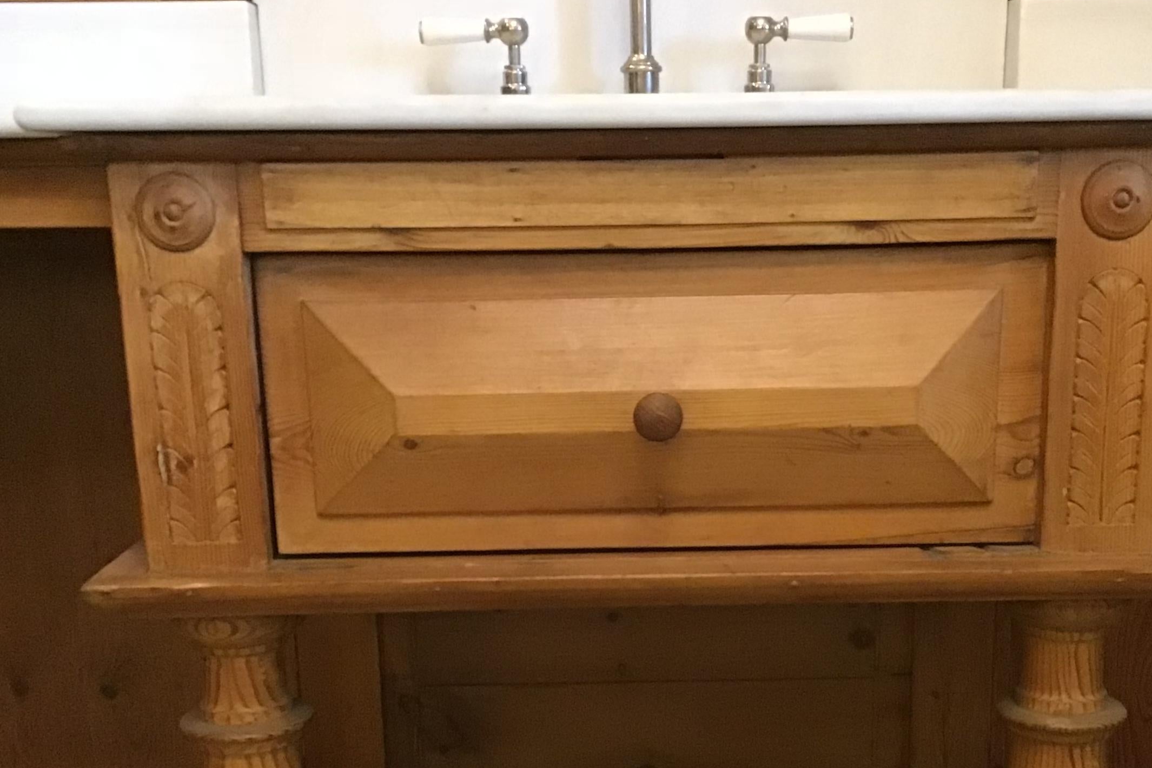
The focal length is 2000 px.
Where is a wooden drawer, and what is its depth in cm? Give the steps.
Location: (628, 329)
Endpoints: (267, 403), (1041, 392)
Apparent span = sqrt((1041 - 267)**2 + (403 - 392)**2) = 774 px
True span ~ 55.0 cm
Depth = focal length * true span / apparent span = 2000 * 55.0 / 774 = 142.1 cm
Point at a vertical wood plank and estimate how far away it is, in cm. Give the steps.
Location: (190, 366)
Endpoints: (170, 167), (213, 569)
Apparent span = sqrt((213 - 170)**2 + (569 - 167)**2) = 404 px
True span ~ 28.3 cm
Depth = focal length * true span / apparent span = 2000 * 28.3 / 404 = 140.1 cm
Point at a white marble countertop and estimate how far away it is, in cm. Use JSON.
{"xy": [634, 106], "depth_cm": 134.2}
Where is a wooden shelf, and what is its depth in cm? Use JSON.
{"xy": [648, 575], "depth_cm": 142.0}
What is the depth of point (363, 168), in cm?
138.7
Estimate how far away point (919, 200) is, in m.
1.404
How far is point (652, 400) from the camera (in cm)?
141.0
